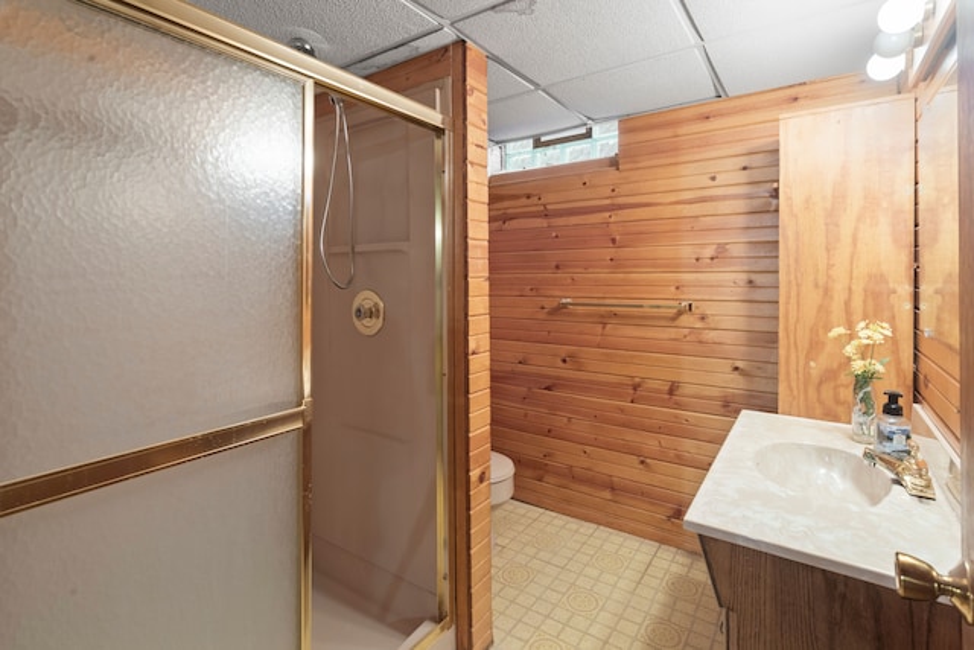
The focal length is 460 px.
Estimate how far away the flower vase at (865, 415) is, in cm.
150.0
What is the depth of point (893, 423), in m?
1.290
